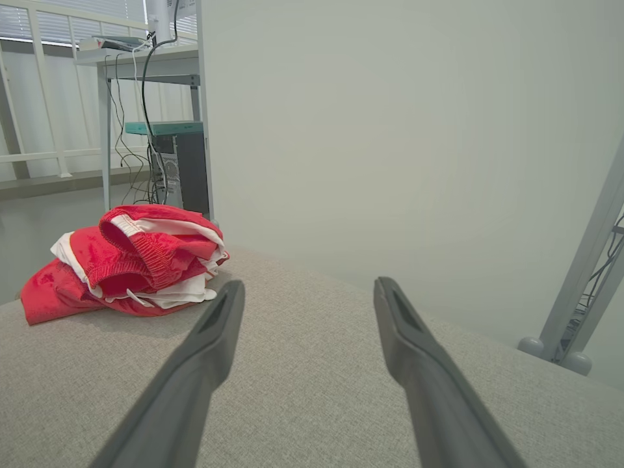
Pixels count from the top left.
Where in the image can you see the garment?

[129, 266]

